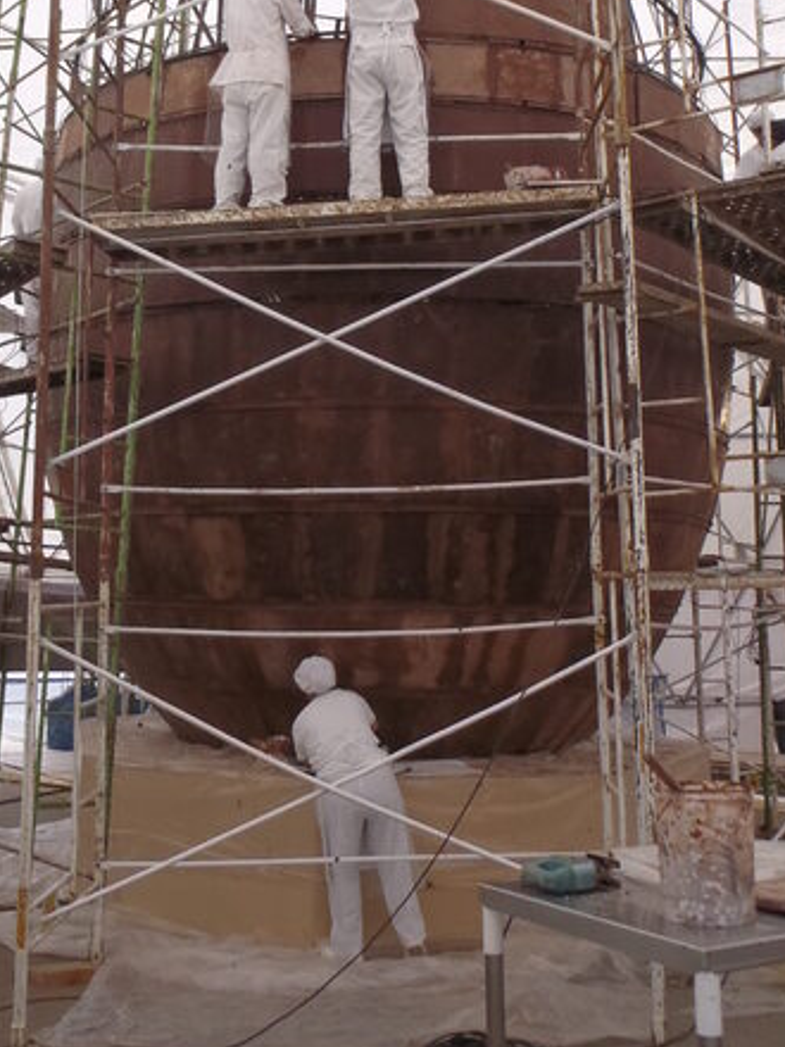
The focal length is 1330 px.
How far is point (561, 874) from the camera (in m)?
4.402
